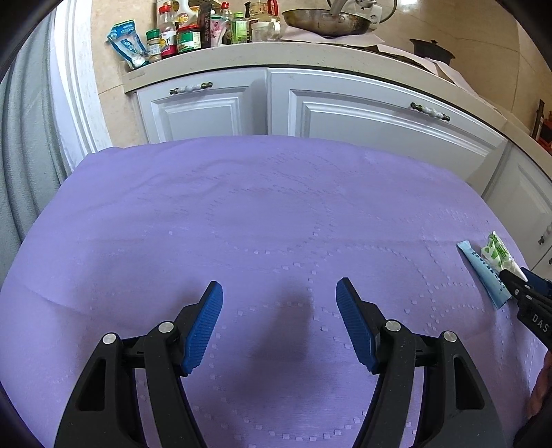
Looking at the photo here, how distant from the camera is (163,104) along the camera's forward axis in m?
0.441

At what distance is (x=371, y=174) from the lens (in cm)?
23.9

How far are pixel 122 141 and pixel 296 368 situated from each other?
661 millimetres

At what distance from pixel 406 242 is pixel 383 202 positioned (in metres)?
0.055

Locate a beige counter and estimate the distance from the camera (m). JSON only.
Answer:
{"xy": [276, 57], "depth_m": 0.352}

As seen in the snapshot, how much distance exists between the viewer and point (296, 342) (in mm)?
114

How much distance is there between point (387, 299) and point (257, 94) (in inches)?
19.55

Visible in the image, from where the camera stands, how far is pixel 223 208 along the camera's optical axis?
0.194 meters

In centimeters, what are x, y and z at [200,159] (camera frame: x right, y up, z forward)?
(-10.4, 9.7, 25.8)

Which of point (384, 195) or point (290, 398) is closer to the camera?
point (290, 398)

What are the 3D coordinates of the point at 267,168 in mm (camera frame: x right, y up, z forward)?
(-13, 75, 242)

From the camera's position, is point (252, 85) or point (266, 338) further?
point (252, 85)

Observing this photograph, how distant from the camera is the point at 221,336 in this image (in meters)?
0.116

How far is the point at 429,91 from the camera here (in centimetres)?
34.0

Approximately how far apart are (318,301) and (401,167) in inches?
9.33

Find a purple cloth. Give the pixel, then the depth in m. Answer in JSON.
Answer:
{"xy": [241, 220], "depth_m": 0.183}

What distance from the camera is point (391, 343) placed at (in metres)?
0.065

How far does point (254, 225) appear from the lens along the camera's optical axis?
0.588 feet

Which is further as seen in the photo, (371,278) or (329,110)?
(329,110)
